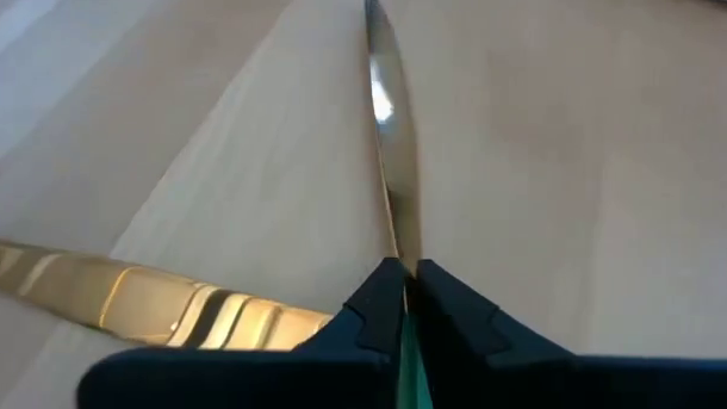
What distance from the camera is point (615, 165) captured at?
0.453 ft

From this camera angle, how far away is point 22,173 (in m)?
0.115

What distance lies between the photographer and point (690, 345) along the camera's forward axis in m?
0.113

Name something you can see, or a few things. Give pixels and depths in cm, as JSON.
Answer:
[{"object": "knife", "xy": [386, 147], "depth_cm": 13.0}]

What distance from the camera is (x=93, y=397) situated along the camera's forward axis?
36 mm

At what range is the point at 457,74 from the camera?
0.149m

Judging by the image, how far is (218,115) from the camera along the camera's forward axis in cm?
13.0

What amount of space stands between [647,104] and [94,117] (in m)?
0.203

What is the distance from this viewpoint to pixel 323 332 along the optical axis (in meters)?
0.065

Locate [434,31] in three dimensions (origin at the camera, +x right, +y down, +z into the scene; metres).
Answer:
(0.029, -0.070, 0.157)

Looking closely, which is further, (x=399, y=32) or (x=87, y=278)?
(x=399, y=32)

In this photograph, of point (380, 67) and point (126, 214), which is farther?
point (380, 67)

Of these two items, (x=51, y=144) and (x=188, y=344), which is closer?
(x=188, y=344)

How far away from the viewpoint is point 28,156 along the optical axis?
11.7 centimetres

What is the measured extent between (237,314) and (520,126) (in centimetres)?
11.4

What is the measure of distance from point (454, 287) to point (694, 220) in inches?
4.17

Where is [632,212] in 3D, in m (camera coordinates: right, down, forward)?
(0.091, 0.003, 0.131)
